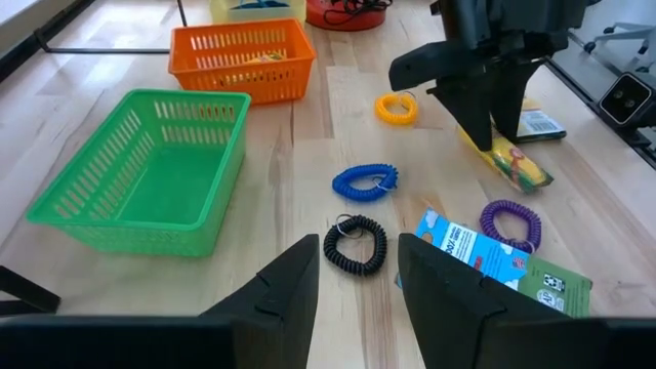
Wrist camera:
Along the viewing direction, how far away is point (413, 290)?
The z-distance from the camera to point (413, 290) is 9.2 cm.
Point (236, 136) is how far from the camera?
The distance from the camera to point (236, 136) is 26.4 cm.
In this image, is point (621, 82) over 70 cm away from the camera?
No
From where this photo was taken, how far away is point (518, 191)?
Measured from the camera, point (518, 191) is 30.8 cm away.
